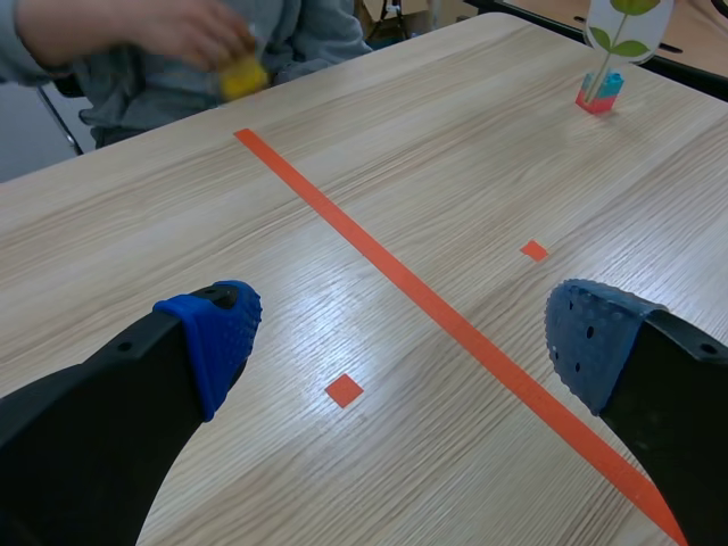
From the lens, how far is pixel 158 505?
26.4cm

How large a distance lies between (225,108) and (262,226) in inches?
8.57

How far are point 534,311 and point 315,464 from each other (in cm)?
20.7

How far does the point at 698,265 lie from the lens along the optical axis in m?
0.399

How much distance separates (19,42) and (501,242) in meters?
0.566

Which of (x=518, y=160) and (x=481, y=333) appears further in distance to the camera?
(x=518, y=160)

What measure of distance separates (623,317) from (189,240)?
380mm

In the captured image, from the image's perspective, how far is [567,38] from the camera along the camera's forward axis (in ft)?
2.306

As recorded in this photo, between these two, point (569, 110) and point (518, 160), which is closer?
point (518, 160)

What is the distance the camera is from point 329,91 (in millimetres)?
575

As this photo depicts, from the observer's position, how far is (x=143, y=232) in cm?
40.7

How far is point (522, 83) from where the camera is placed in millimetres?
602

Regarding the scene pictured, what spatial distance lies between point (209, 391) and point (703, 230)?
0.494 metres

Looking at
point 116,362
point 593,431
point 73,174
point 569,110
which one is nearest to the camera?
point 116,362

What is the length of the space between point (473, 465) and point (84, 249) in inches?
14.46

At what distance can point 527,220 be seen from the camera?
430mm

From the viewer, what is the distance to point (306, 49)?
67.0 cm

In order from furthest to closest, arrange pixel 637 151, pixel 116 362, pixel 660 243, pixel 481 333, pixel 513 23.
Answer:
1. pixel 513 23
2. pixel 637 151
3. pixel 660 243
4. pixel 481 333
5. pixel 116 362

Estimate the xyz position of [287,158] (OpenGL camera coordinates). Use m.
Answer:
(-0.087, 0.134, -0.481)

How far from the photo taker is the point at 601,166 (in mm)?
488

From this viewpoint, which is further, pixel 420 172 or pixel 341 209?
pixel 420 172

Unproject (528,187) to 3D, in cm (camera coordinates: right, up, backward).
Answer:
(16.6, 9.9, -46.2)

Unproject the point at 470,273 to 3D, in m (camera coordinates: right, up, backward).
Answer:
(0.088, 0.008, -0.385)
